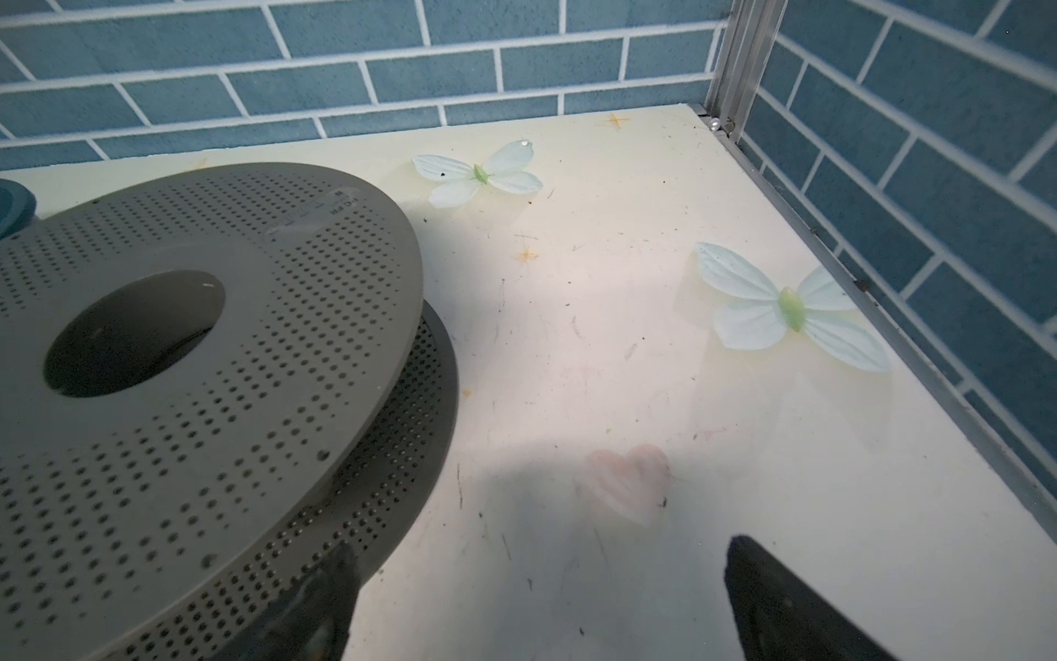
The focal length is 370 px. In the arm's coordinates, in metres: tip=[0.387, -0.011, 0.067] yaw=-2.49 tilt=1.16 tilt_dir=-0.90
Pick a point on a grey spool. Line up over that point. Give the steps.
Grey spool: at (251, 271)
Where the gripper would land: (540, 595)
Error right in the picture: about -0.110 m
Error up in the picture: about 0.094 m
Picture right, in the arm's axes = (cos(yaw), sin(yaw)) = (cos(-2.49), sin(-2.49)) = (-0.795, -0.606)
Picture up, in the arm's axes = (-sin(yaw), cos(yaw)) = (0.606, -0.795)
Move = error right * picture right + error up * picture up = -0.110 * (-0.795, -0.606) + 0.094 * (0.606, -0.795) = (0.144, -0.008) m
New position = tip + move = (0.387, -0.011) + (0.144, -0.008) = (0.531, -0.019) m
Distance to move = sqrt(0.144^2 + (-0.008)^2) = 0.144 m
Lined up to begin with (within 0.02 m)? 0.144 >= 0.02, so no
